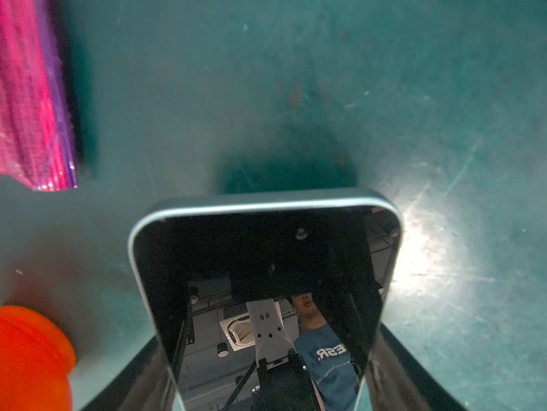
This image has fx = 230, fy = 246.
**Which has the larger depth value, the purple snack bag near (x=6, y=89) or the spot at (x=73, y=323)?**
The spot at (x=73, y=323)

**Which has the larger depth value, the spot at (x=115, y=149) or the spot at (x=440, y=371)?**
The spot at (x=440, y=371)

**Which has the larger depth value, the spot at (x=44, y=284) or the spot at (x=509, y=47)?**
The spot at (x=44, y=284)

**Along the viewing direction, how far away is the spot at (x=379, y=187)?**
0.077 metres

**Can you tell how far the spot at (x=314, y=151) is from the camera?**
0.075 metres

**I'd like to know the distance between the purple snack bag near (x=6, y=89) and the spot at (x=509, y=47).**
0.141 metres

**How far off is the spot at (x=379, y=187) from the spot at (x=440, y=371)?**
0.086 metres

**What's the 3D distance the spot at (x=314, y=151) to the spot at (x=73, y=323)?**
0.148 metres

